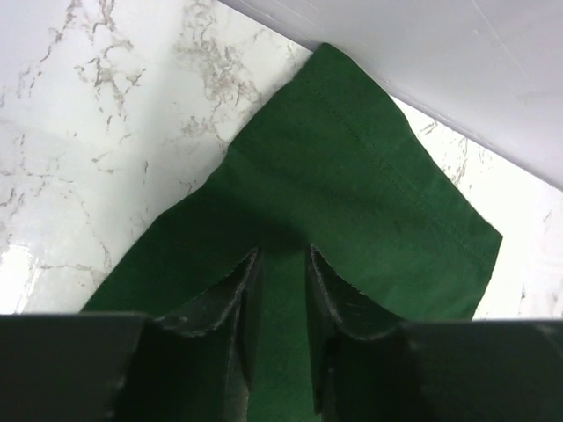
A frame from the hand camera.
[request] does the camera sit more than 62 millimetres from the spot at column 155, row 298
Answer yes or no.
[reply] Yes
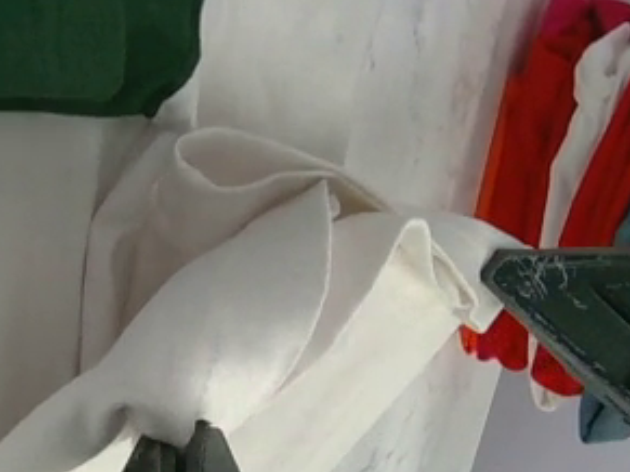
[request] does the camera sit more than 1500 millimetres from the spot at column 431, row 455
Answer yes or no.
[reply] No
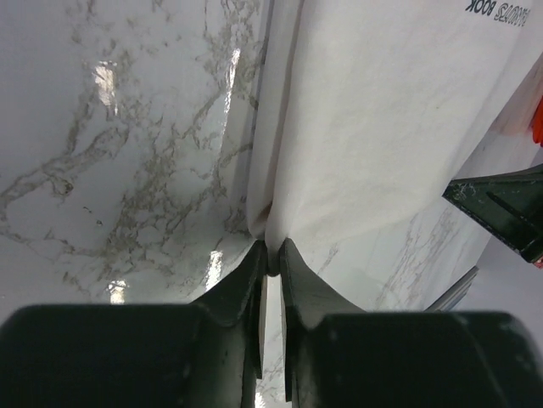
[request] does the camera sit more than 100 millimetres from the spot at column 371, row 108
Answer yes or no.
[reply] Yes
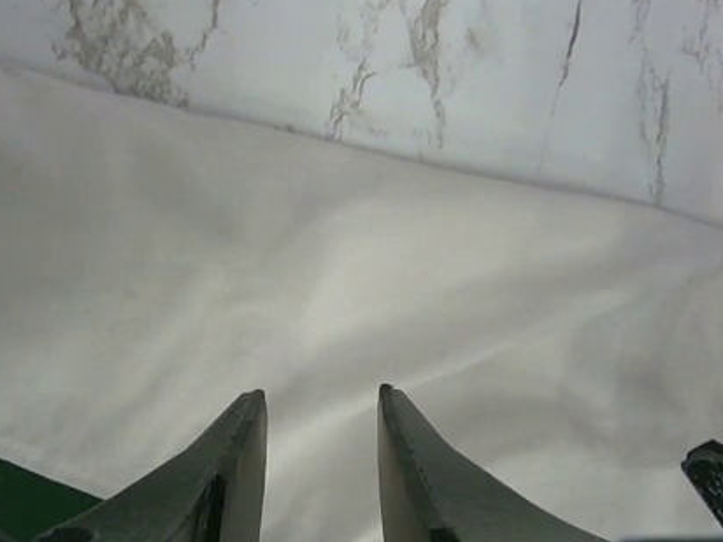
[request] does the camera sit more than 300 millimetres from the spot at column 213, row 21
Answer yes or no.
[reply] No
